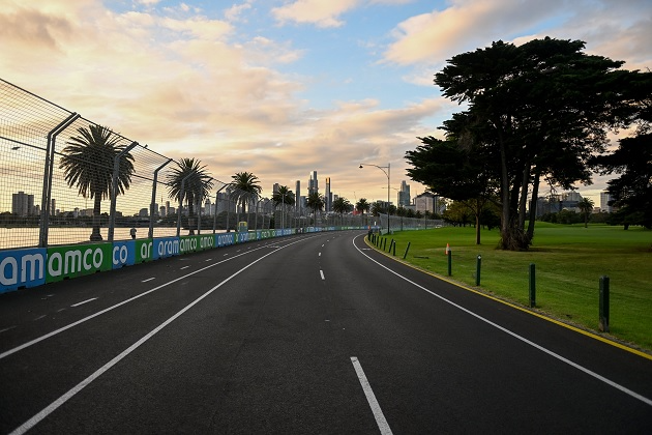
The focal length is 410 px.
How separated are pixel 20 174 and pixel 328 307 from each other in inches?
351

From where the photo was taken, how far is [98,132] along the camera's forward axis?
15250 mm

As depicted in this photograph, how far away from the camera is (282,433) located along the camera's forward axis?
12.2 feet

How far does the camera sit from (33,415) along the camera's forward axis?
3.96 meters

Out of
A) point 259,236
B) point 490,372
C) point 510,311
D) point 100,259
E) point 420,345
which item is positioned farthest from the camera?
point 259,236

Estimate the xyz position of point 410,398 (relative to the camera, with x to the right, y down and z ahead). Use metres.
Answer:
(0.93, 1.98, 4.53)

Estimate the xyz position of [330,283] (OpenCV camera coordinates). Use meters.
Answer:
(0.16, 2.23, 13.98)

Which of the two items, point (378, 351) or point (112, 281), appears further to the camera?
point (112, 281)

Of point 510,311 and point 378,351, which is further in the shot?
point 510,311

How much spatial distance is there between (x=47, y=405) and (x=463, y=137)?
3401 cm

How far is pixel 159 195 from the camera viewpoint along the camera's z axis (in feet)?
70.7

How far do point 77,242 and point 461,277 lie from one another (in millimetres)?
14263

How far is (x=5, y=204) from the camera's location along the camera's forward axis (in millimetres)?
10336

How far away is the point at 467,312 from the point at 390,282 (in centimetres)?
518

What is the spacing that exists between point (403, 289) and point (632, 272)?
1432 centimetres

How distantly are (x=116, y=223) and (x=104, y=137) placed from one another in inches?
143

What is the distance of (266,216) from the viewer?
5388cm

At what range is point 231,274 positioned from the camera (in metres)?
15.7

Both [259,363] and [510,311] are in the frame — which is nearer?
[259,363]

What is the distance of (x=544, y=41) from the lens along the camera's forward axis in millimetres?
30359

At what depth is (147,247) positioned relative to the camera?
67.7 ft

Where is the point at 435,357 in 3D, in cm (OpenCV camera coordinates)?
(159, 204, 600)

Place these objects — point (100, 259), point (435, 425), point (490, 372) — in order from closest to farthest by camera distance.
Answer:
point (435, 425) < point (490, 372) < point (100, 259)
